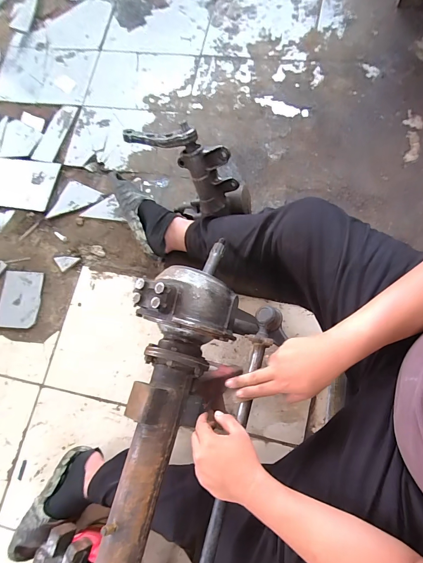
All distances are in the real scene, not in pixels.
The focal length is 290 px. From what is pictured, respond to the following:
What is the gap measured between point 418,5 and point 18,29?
135.6 centimetres

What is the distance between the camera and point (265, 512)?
13.66 inches

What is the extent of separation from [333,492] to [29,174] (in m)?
1.274

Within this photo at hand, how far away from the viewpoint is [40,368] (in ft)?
2.970

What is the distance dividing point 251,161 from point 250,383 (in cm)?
79.8

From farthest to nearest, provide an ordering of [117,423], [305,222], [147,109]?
[147,109] > [117,423] > [305,222]

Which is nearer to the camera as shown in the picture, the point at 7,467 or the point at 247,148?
the point at 7,467

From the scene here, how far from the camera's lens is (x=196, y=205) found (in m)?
0.919

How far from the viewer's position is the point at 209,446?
0.413 meters

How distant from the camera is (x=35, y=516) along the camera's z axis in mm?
640

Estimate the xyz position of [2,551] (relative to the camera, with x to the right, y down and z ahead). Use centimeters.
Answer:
(-54.0, 70.6, 69.2)

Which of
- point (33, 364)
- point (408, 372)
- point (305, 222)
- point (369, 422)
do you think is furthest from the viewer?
point (33, 364)

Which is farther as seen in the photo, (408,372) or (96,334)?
(96,334)

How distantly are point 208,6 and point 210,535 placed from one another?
5.271 feet

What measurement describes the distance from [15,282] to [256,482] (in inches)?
37.85

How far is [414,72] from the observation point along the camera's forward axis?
3.261ft

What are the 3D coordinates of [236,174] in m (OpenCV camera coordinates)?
(0.095, -0.308, 1.027)

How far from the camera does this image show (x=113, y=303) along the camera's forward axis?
0.961 metres

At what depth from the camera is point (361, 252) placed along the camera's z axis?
543 mm

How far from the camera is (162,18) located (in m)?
1.318

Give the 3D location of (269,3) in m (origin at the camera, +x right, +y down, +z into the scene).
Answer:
(0.226, -0.912, 1.248)

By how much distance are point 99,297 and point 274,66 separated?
97.0cm

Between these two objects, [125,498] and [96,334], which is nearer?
[125,498]
